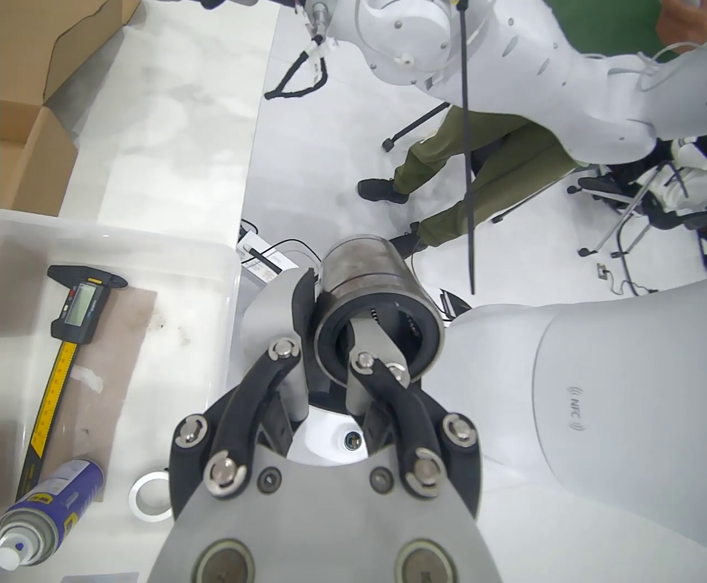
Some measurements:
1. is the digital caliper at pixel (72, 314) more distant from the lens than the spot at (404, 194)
no
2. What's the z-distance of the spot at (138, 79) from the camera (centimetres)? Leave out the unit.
31
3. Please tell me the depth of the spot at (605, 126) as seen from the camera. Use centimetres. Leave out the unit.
28
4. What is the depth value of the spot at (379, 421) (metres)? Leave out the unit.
0.08
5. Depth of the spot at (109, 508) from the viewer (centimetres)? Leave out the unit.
24
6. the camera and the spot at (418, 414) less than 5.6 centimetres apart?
no
